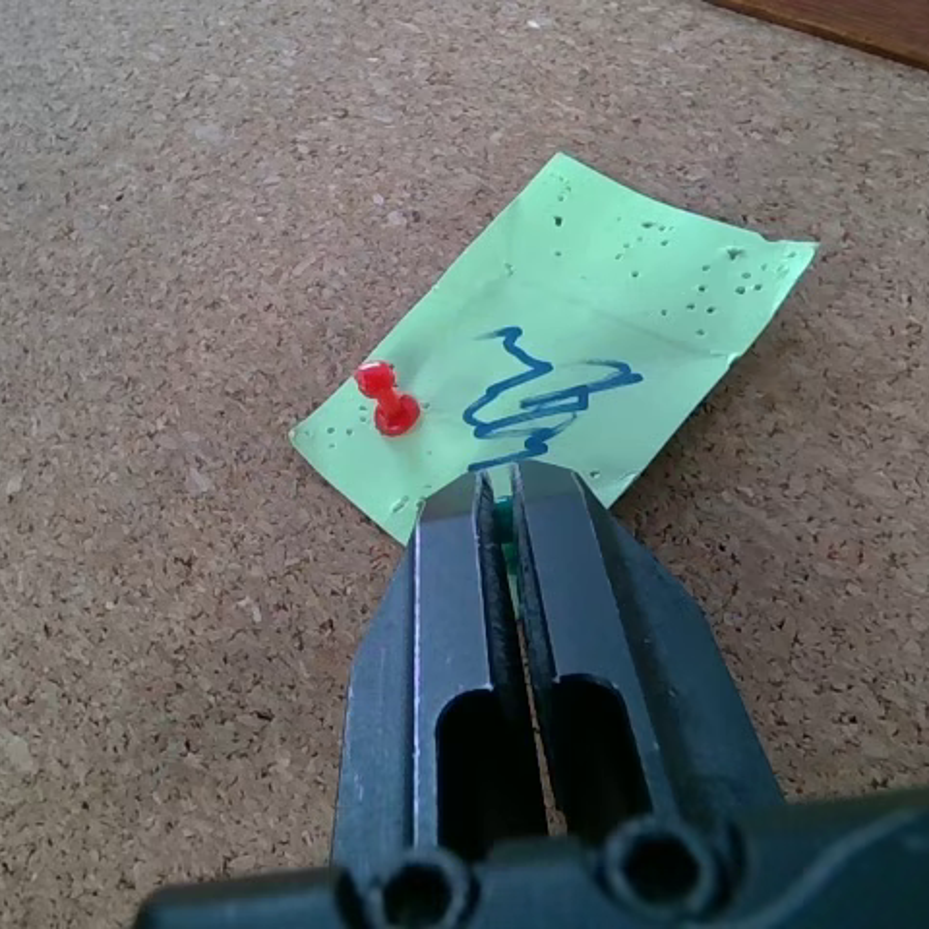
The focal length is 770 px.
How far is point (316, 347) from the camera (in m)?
0.15
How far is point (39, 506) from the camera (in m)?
0.14
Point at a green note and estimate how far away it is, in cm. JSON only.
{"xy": [569, 370], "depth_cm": 12.1}
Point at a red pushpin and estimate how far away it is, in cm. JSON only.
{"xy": [386, 403], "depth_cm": 12.8}
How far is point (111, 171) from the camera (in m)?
0.17
